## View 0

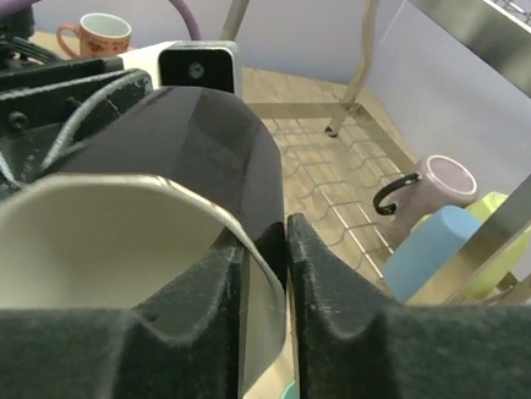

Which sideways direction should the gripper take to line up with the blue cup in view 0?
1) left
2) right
2
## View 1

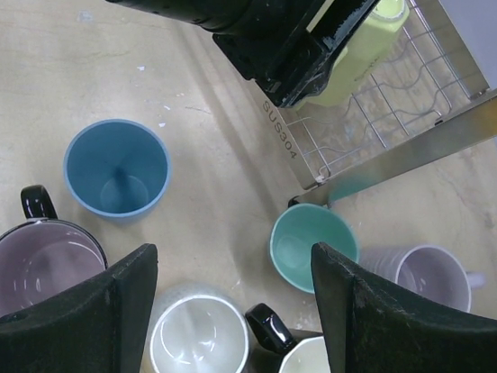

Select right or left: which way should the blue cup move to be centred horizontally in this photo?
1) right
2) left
1
